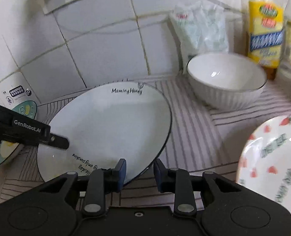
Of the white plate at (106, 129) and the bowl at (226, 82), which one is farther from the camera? bowl
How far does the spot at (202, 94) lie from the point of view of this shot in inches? 8.9
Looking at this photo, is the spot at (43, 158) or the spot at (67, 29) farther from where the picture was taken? spot at (67, 29)
